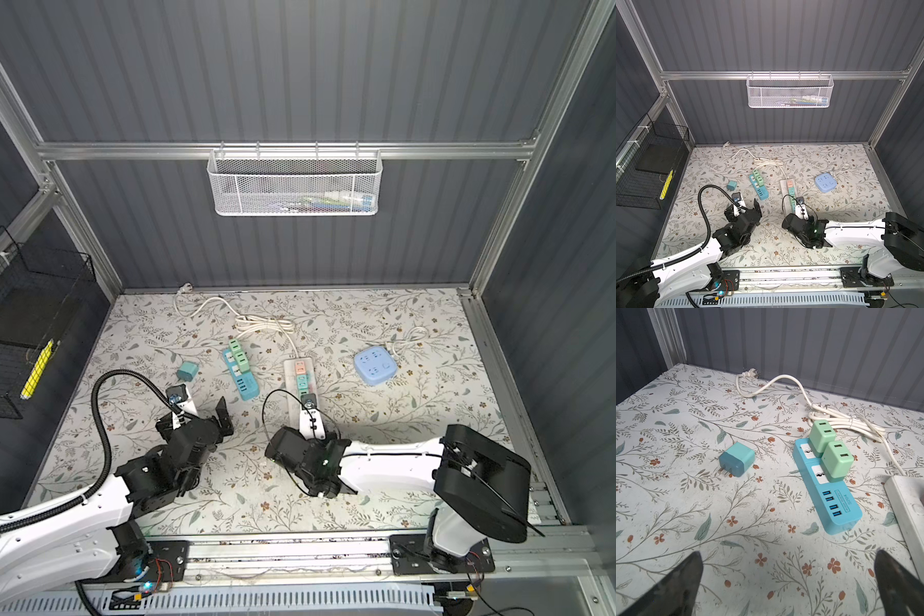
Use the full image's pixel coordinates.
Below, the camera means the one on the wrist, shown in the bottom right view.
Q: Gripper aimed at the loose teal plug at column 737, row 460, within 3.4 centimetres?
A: no
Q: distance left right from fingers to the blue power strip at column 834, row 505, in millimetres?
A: 68 millimetres to the right
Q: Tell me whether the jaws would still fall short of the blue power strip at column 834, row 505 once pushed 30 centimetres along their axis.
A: no
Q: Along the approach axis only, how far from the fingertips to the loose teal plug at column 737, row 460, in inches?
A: 7.4 inches
